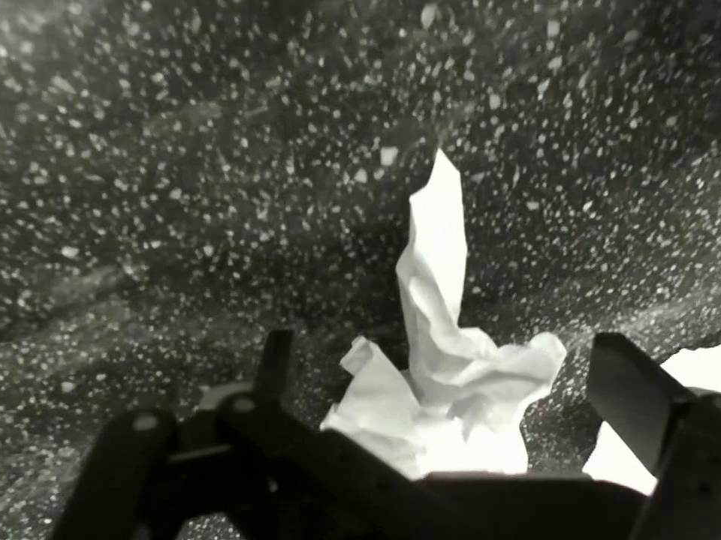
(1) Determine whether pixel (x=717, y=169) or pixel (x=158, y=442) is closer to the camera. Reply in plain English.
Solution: Between pixel (x=717, y=169) and pixel (x=158, y=442), the lens is nearest to pixel (x=158, y=442).
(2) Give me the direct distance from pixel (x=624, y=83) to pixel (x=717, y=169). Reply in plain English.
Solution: Between pixel (x=624, y=83) and pixel (x=717, y=169), the distance is 5.3 centimeters.
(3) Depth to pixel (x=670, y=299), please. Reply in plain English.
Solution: In camera coordinates, pixel (x=670, y=299) has a depth of 21.6 centimeters.
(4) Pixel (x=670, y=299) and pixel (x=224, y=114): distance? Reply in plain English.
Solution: Measured point to point, pixel (x=670, y=299) and pixel (x=224, y=114) are 17.9 centimeters apart.
